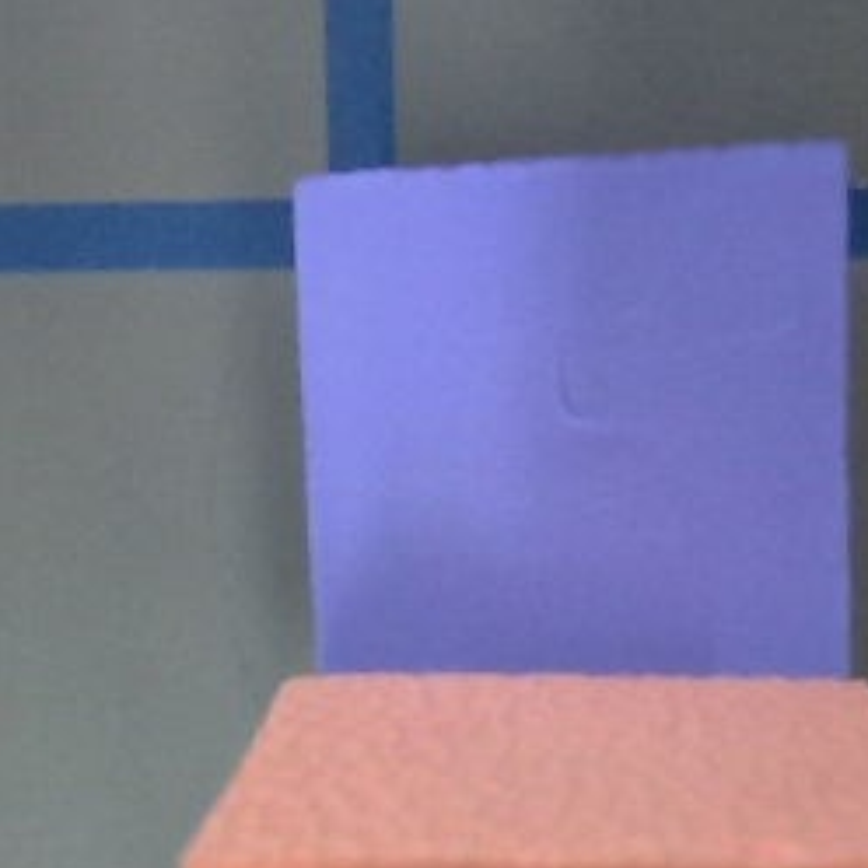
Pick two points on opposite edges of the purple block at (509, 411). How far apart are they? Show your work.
True span ≈ 5.7 cm
Endpoints: (304, 413), (850, 409)
Span in pixels = √((850 − 304)² + (413 − 409)²) = 546 px
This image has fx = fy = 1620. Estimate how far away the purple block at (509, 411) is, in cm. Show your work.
Depth = focal length × true span ÷ span in pixels = 1620 × 5.7 ÷ 546 = 16.9 cm
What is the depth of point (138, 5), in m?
0.240
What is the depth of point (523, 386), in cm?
16.9
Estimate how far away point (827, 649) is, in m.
0.168
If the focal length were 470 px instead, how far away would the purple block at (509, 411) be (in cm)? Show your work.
Depth = focal length × true span ÷ span in pixels = 470 × 5.7 ÷ 546 = 4.9 cm
